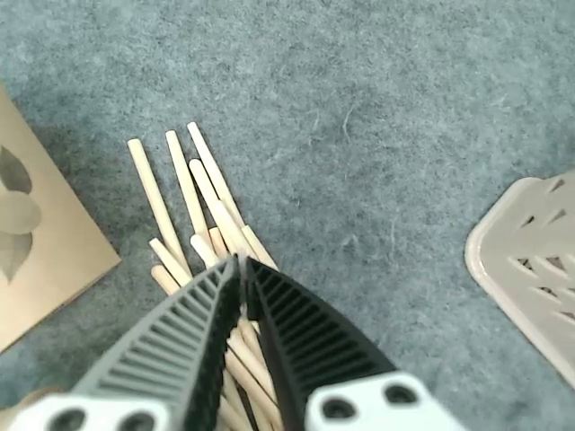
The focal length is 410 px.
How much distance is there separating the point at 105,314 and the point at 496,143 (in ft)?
0.695

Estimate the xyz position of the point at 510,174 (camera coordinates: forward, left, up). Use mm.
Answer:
(217, -122, 21)

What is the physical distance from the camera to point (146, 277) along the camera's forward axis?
182mm

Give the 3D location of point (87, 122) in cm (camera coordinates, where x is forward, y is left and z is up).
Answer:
(18.9, 8.9, 4.2)

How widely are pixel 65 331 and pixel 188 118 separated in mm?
109

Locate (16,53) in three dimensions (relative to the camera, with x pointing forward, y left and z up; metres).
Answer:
(0.188, 0.121, 0.074)

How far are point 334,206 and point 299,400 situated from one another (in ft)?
0.433

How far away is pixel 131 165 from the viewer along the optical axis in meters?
0.190

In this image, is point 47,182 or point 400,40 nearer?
point 47,182

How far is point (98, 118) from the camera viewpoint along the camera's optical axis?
0.624ft

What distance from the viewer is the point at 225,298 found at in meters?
0.112

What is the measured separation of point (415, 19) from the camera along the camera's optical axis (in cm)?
22.2

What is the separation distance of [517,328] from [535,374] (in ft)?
0.081

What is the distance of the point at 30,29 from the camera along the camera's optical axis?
191 mm

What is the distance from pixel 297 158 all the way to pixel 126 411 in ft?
0.489

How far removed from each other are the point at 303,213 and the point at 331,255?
0.024 m

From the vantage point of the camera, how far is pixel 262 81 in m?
0.204

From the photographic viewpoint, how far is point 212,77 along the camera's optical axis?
20.0 cm

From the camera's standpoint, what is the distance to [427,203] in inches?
8.27

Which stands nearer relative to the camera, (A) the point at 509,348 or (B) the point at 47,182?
(B) the point at 47,182
